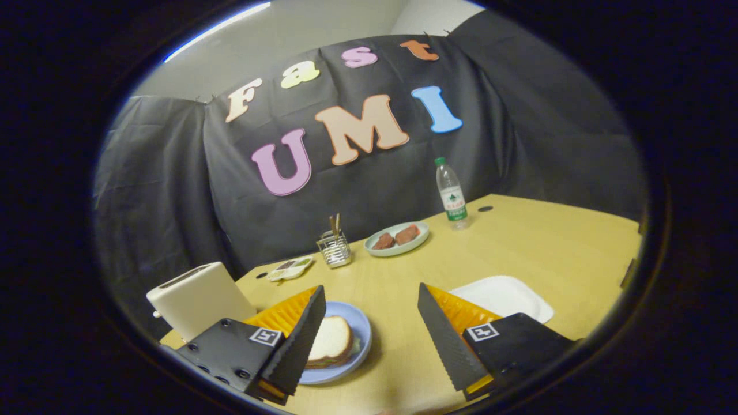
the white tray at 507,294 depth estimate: 0.19 meters.
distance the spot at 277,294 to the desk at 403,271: 0.37 meters.
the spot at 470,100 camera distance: 0.71 meters.
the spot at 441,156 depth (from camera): 0.79 meters.
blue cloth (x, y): Not in view.
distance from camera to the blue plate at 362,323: 0.23 meters.
